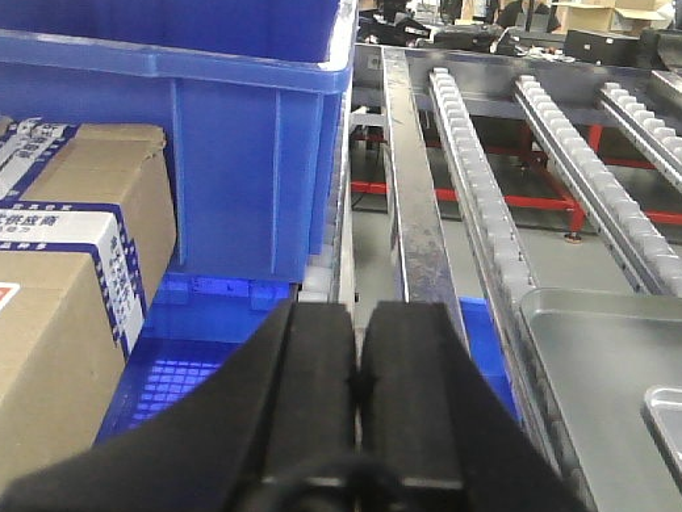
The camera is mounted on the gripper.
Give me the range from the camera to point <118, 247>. Approx. 37.6 centimetres
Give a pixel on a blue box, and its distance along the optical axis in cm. <139, 64>, 40.5 centimetres
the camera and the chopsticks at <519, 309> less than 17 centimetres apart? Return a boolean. No chopsticks visible
